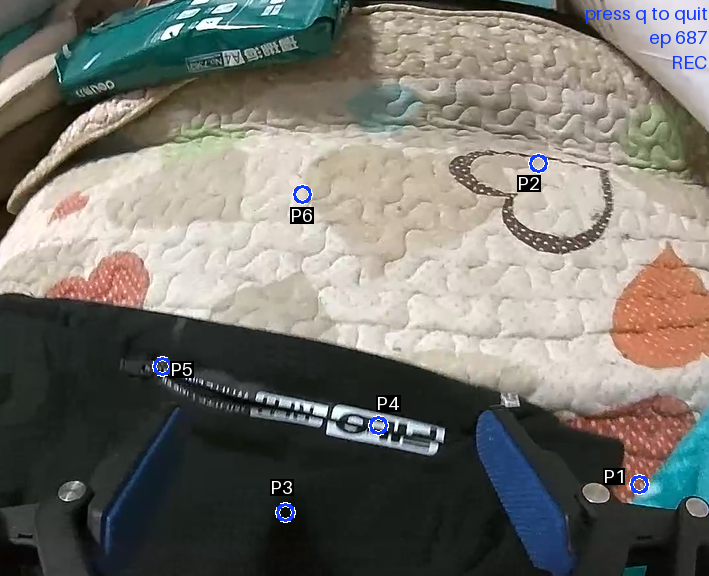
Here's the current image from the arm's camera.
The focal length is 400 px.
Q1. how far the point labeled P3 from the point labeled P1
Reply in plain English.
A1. roughly 158 mm

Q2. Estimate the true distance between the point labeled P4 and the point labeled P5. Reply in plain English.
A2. Somewhere around 103 mm.

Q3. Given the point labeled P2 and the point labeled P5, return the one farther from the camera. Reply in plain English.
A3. The point labeled P2, I'd say.

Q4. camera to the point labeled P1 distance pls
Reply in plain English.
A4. Roughly 134 mm.

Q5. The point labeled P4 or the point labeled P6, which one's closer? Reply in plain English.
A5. The point labeled P4, I think.

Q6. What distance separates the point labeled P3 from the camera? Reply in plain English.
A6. Around 131 mm.

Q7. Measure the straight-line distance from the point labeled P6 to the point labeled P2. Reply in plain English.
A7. 172 mm

